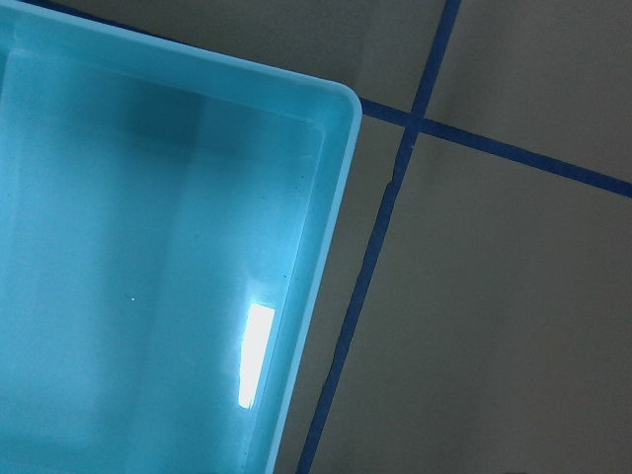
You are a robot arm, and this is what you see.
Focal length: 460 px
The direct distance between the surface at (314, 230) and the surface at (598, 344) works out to 10 inches.
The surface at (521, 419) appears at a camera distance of 14 inches.
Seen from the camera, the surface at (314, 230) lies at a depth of 12 inches.
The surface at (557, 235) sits 14 inches from the camera.
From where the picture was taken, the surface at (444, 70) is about 13 inches away.
